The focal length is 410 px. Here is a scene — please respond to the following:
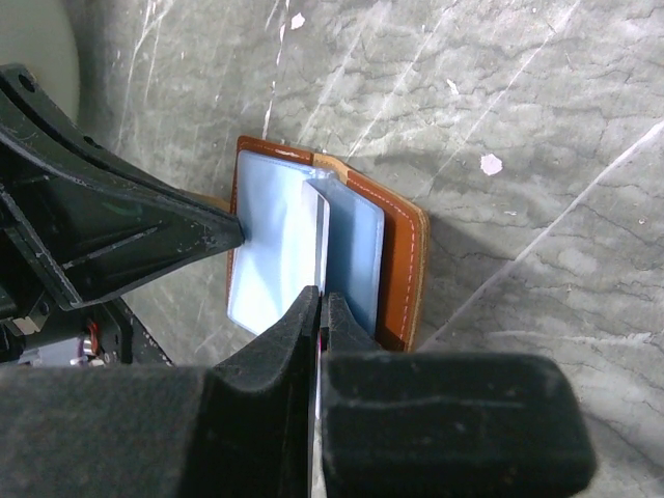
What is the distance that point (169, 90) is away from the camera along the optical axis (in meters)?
0.267

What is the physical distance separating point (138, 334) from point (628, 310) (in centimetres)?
36.6

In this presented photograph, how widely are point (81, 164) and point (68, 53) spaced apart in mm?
213

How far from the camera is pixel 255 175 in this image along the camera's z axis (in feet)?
0.669

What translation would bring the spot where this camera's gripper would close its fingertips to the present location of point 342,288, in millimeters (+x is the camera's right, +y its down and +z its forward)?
(4, 0, 13)

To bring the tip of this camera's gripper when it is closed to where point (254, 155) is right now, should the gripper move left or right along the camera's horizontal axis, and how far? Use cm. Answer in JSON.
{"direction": "left", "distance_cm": 3.9}

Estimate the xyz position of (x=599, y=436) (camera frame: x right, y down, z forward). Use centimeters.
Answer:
(7.9, 5.8, 12.2)

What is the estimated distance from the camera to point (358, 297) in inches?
6.12

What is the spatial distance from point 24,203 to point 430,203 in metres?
0.160

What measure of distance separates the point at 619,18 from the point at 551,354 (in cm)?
9.7

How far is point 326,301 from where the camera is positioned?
0.133 m

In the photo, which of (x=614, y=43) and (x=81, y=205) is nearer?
(x=614, y=43)

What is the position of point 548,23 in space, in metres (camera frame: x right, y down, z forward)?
(0.060, -0.064, 0.117)

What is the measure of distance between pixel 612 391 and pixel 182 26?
0.281 m

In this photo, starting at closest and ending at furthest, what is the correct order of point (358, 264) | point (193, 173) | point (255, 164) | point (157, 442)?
1. point (157, 442)
2. point (358, 264)
3. point (255, 164)
4. point (193, 173)

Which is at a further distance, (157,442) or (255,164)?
(255,164)

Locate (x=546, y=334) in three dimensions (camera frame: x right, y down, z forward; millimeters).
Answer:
(66, 28, 129)

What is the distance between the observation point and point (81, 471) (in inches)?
1.13

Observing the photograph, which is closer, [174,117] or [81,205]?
[81,205]

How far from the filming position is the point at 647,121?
104 millimetres

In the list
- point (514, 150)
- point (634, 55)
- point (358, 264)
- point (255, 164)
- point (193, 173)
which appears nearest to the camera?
point (634, 55)

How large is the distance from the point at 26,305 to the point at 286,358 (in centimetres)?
15.1

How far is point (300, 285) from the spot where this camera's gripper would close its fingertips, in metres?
0.036

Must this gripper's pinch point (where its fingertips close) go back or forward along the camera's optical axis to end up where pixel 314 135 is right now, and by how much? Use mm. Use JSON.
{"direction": "forward", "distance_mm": 35}

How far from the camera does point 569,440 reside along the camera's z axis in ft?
0.098

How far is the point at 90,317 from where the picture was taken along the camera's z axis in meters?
0.407

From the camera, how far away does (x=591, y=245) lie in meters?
0.117
